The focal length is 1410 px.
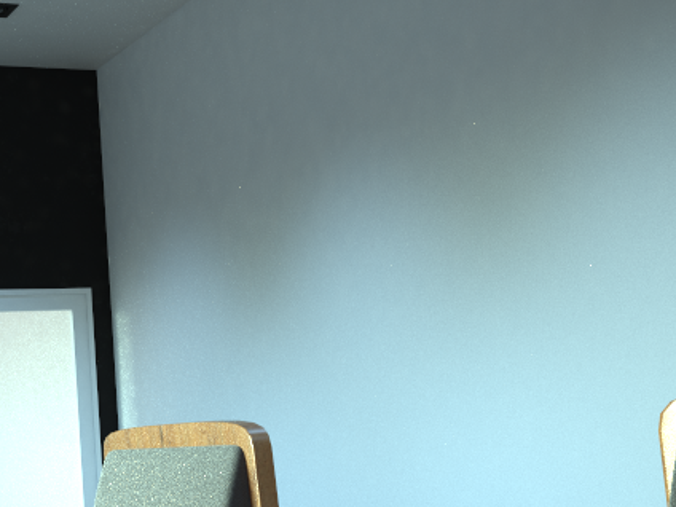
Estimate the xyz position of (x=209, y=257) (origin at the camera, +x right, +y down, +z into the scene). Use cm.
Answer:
(-76, 2, 838)

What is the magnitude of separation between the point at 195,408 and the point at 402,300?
241cm

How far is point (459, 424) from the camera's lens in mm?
6195

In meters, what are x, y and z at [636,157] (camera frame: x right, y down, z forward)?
(1.06, -0.34, 5.27)

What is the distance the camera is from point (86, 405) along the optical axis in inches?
377

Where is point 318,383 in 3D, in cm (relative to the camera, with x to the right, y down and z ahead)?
(-10, 67, 727)

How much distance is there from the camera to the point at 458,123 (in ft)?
20.4

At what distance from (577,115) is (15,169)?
508cm

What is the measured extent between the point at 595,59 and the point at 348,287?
1.99m

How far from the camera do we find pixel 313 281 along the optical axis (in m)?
7.31

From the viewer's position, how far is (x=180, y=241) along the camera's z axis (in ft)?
28.7

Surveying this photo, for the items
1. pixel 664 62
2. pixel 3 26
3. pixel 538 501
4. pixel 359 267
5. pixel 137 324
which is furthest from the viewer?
pixel 137 324

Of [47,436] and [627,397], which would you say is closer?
[627,397]

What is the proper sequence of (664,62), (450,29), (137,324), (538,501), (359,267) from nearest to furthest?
(664,62) < (538,501) < (450,29) < (359,267) < (137,324)

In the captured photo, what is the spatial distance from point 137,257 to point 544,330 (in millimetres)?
4231

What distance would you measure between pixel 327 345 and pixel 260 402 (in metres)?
0.83

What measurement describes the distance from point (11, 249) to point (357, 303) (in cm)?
345

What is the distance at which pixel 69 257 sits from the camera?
968cm

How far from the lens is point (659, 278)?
517 cm

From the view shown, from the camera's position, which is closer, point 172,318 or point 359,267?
point 359,267

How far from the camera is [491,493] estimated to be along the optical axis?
19.7ft

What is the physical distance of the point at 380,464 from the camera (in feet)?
22.1

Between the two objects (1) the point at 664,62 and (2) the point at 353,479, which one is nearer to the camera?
(1) the point at 664,62
